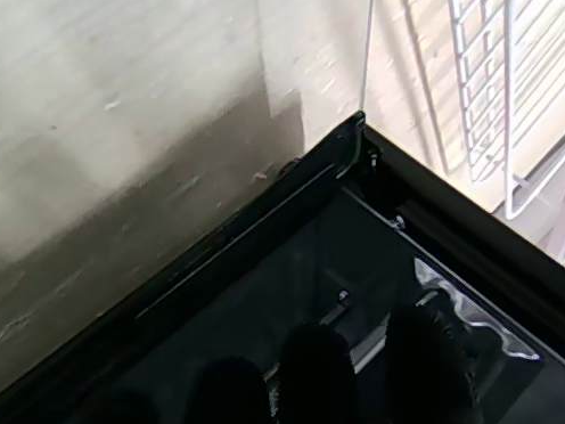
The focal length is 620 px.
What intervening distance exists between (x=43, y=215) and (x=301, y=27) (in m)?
0.101

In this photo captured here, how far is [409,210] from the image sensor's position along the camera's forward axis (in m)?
0.222

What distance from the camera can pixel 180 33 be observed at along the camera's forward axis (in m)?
0.183

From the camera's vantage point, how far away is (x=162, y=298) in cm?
20.1

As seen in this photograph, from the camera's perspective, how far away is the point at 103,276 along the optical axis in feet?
0.722

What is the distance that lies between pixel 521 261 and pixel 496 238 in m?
0.012

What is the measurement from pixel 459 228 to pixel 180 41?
0.106 metres

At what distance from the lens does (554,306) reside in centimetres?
19.1

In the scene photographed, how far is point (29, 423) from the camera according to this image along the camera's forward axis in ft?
0.615

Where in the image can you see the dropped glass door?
[267,302]

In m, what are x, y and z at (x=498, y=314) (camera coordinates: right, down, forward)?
(0.074, 0.035, 0.202)

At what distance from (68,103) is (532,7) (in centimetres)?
26.7

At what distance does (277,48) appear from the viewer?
21.6cm

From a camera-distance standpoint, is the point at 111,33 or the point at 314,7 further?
the point at 314,7

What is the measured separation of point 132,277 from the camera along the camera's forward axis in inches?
9.14

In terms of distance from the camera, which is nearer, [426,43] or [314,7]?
[314,7]

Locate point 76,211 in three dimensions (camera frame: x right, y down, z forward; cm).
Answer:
(-5.9, 0.1, 19.5)

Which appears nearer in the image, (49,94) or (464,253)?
(49,94)
